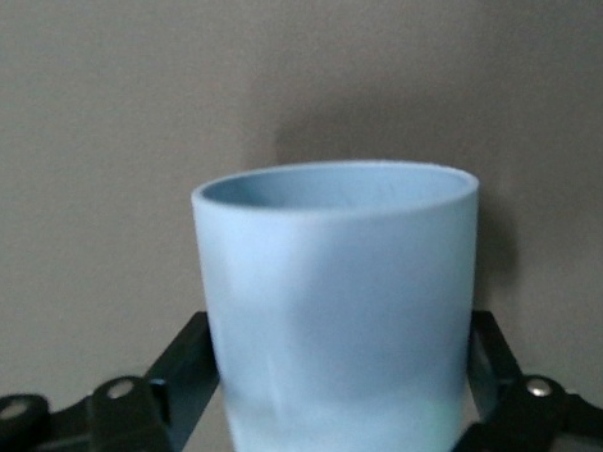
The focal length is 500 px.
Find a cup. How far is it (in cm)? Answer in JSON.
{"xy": [339, 264], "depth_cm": 11.1}
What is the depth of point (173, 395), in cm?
11.9
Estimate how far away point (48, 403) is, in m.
0.10
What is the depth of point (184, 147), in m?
0.18
